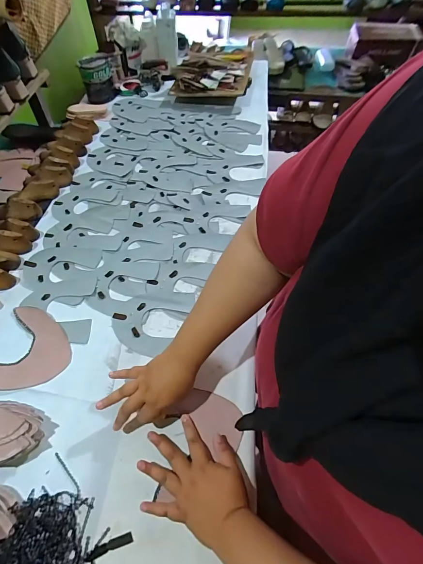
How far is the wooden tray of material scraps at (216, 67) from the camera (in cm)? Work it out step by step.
Edge pixels: (172, 70), (250, 70)
True size ≈ 29.0 cm
Size in the image = 250 - 172 = 78 px
Focal length ≈ 310 px
Depth = focal length · true size / size in the image = 310 · 29.0 / 78 = 115.3 cm
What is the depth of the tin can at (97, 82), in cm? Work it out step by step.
Edge pixels: (91, 55), (106, 103)
True size ≈ 17.8 cm
Size in the image = √((106 - 91)² + (103 - 55)²) = 50 px
Depth = focal length · true size / size in the image = 310 · 17.8 / 50 = 110.4 cm
